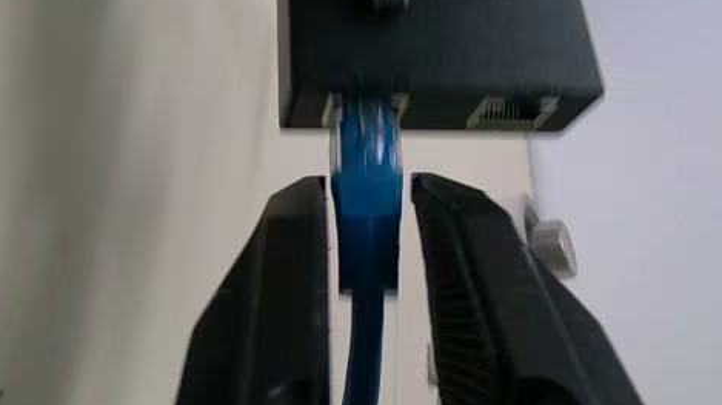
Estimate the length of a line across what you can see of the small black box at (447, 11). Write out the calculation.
True size: about 5.8 cm
Opposite edges: (279, 9), (584, 14)
Apparent size = sqrt((584 - 279)^2 + (14 - 9)^2) = 305 px
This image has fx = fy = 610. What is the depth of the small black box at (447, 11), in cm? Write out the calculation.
Depth = focal length * true size / apparent size = 610 * 5.8 / 305 = 11.6 cm
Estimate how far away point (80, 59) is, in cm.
21.4
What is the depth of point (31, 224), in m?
0.180
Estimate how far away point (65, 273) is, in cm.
18.5
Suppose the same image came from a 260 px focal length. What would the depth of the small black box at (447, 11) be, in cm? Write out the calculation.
Depth = focal length * true size / apparent size = 260 * 5.8 / 305 = 4.9 cm
